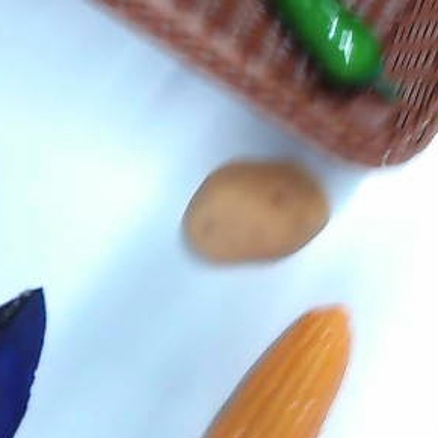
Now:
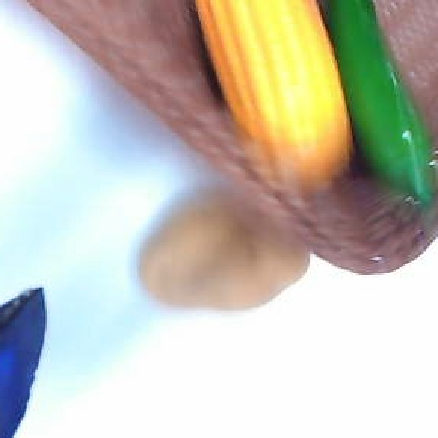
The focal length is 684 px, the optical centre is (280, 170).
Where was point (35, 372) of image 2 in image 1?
on the gripper
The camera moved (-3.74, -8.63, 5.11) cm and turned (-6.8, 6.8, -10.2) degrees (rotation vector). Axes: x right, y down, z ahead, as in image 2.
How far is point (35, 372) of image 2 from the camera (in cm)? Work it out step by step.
Match in image 1: it moves with the camera, so can't triangulate
Depth ~ 10.3 cm
